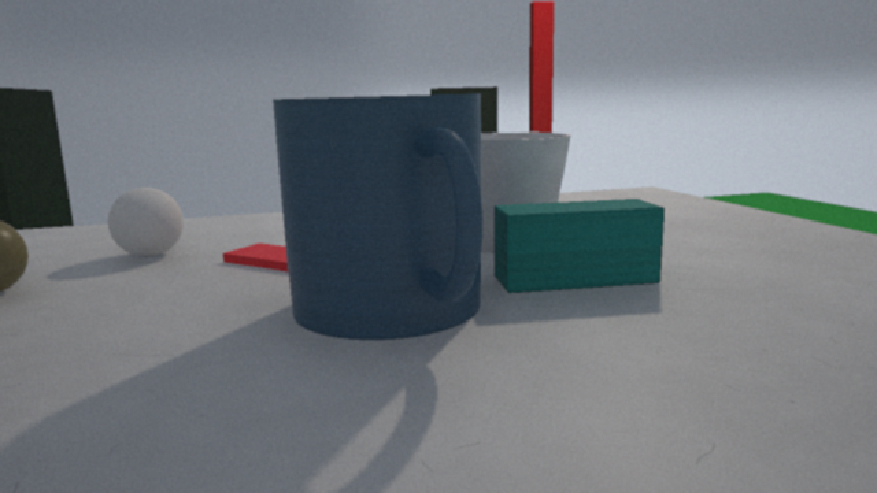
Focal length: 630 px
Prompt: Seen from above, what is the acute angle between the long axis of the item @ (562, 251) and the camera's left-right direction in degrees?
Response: 8

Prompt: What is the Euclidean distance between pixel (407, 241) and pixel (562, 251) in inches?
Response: 4.0

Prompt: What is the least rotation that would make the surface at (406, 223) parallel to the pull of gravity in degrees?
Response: 1

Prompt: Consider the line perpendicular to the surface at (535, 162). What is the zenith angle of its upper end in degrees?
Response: 81

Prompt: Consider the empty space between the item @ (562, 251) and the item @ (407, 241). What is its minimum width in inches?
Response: 0.6

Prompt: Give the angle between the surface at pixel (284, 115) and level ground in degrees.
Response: 90

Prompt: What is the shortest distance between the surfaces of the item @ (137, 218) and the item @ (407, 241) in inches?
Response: 5.5

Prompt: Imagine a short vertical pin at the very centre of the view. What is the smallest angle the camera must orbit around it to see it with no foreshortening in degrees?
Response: 13

